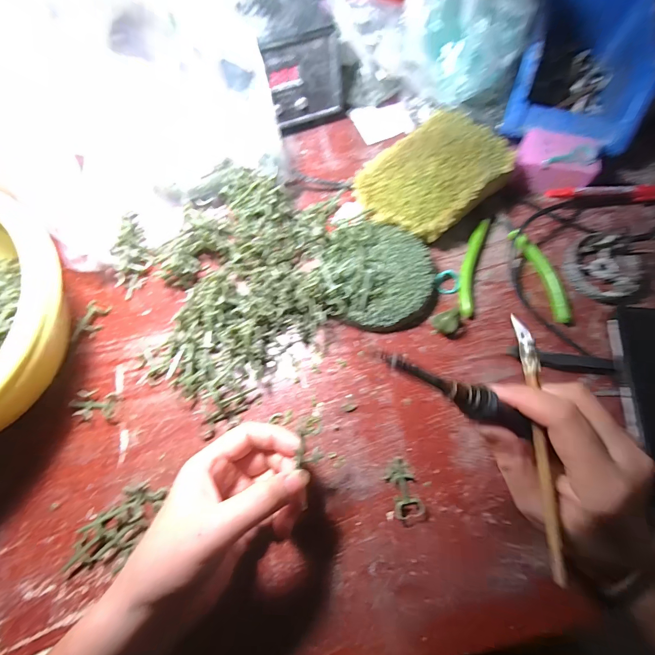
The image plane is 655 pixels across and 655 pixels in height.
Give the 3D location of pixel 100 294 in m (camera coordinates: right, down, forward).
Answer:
(-0.213, -0.030, 0.339)

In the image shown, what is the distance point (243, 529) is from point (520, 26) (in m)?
0.46

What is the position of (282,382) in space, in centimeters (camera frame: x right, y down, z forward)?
(-3.9, 4.9, 30.2)

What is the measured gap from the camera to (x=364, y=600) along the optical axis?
0.24 meters

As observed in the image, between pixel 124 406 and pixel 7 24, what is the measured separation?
33.6cm

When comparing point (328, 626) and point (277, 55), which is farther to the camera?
point (277, 55)

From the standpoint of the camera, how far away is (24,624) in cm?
24.6

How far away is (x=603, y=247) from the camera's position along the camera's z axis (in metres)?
0.33

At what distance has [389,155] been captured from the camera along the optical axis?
334mm

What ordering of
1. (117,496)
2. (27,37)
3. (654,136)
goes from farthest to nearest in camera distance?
1. (654,136)
2. (27,37)
3. (117,496)

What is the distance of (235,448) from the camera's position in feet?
0.79

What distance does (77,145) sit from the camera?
375 millimetres

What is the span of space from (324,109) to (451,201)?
0.19 metres

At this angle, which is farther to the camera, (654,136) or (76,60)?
(654,136)

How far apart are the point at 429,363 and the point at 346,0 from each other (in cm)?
38.4

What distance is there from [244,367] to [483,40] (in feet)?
1.17

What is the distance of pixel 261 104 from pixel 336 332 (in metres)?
0.23

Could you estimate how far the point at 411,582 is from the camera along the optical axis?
24.4 cm

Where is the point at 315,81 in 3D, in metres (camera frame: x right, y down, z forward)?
(-0.011, -0.251, 0.363)

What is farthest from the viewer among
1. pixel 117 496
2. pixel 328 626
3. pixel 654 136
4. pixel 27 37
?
pixel 654 136

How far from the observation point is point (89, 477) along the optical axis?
282 millimetres

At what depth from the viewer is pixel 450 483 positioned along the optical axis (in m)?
0.27
